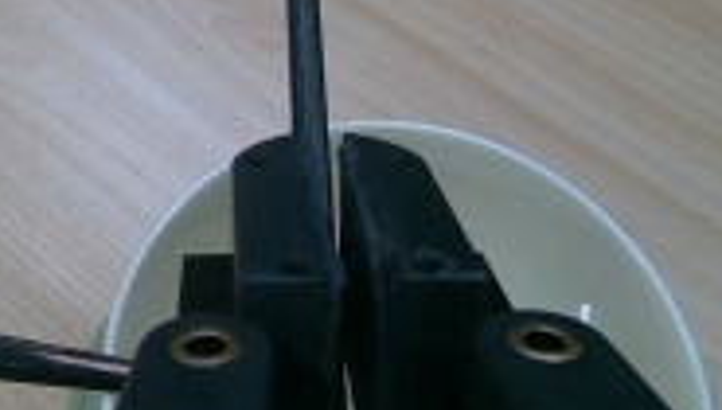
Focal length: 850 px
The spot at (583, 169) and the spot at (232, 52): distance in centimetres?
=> Just about 12.7 centimetres.
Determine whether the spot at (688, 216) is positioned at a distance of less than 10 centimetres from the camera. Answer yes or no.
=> no
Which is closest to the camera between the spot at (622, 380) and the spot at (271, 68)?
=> The spot at (622, 380) is in front.
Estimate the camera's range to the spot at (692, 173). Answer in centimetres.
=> Close to 29.9 centimetres.
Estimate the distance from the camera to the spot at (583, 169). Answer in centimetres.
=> The camera is 29.4 centimetres from the spot at (583, 169).
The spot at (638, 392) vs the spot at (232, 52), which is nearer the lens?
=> The spot at (638, 392) is the nearer one.
